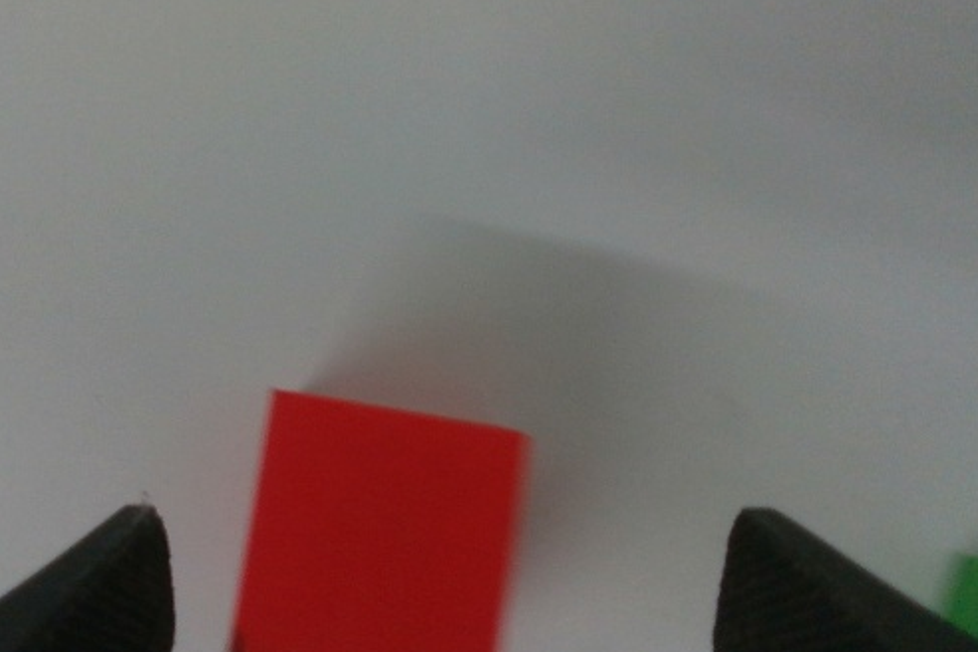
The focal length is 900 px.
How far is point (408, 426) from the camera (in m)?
0.16
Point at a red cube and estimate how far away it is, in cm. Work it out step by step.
Pixel: (378, 561)
Endpoints: (253, 524), (508, 567)
Size in the image = √((508 − 253)² + (567 − 524)²) = 259 px
True size ≈ 4.6 cm
Depth = focal length × true size / size in the image = 900 × 4.6 / 259 = 16.0 cm
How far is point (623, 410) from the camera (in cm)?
21.7
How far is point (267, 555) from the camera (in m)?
0.16
